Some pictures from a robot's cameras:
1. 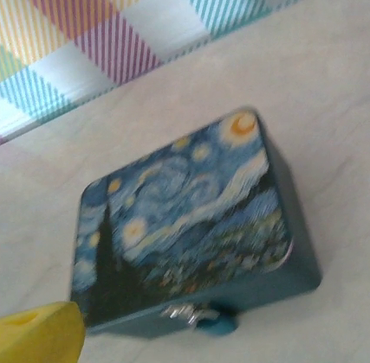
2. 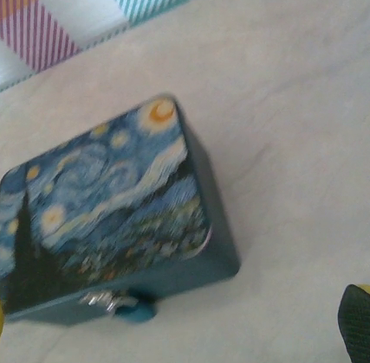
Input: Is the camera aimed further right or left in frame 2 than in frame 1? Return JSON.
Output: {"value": "right"}
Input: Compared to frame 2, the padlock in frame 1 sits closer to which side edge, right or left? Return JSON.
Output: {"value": "right"}
